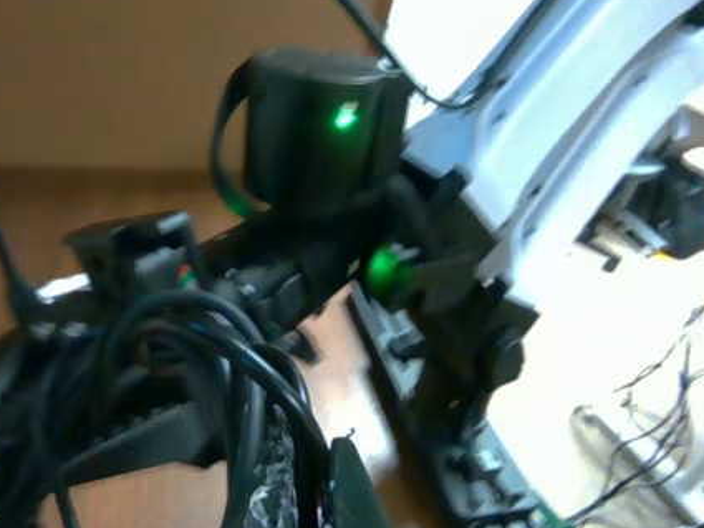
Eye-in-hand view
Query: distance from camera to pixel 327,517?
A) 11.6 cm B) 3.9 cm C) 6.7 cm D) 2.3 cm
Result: C
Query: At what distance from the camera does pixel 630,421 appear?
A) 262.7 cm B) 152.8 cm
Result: B
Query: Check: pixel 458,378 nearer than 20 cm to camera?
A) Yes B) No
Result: B
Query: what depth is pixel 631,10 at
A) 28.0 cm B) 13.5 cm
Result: A
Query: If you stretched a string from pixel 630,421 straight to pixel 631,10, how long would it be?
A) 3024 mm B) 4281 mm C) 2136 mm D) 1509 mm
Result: D
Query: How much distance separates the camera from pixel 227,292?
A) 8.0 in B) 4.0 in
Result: A
